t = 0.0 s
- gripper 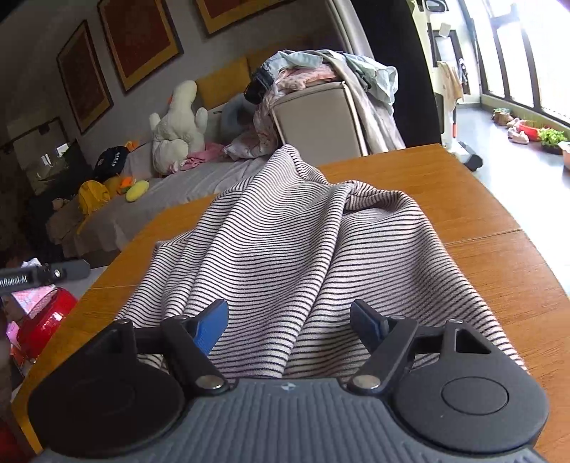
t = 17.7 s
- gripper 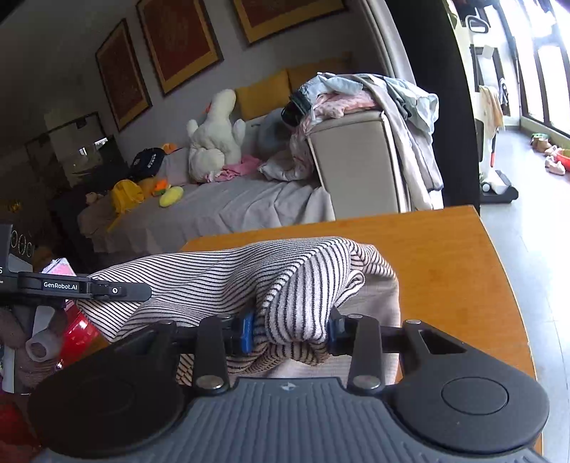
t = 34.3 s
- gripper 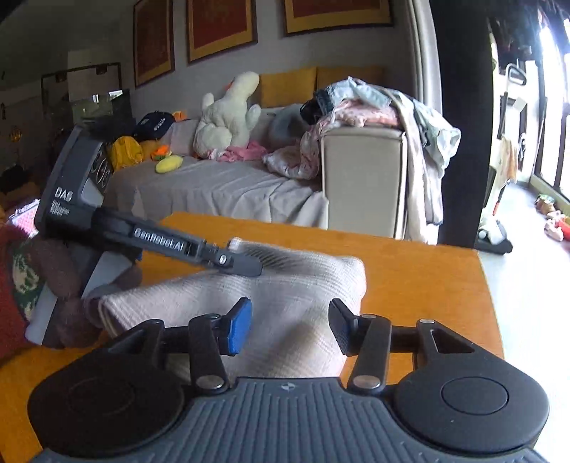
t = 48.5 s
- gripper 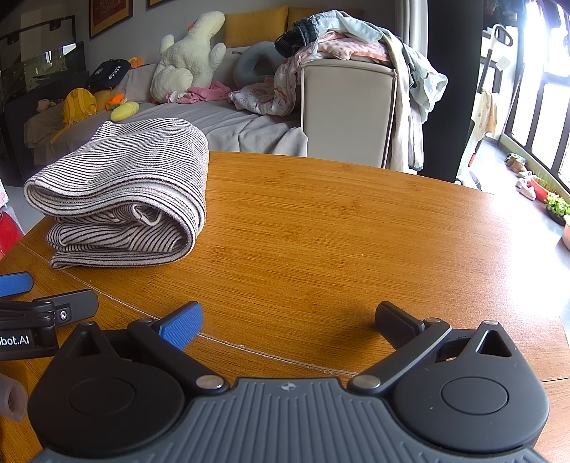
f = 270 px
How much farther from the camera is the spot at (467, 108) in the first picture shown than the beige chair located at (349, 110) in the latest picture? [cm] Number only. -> 189.1
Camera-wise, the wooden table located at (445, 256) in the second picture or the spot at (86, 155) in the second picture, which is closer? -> wooden table located at (445, 256) in the second picture
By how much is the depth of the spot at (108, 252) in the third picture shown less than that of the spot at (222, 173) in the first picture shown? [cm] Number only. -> 81.5
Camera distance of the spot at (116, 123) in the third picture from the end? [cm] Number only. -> 206.8
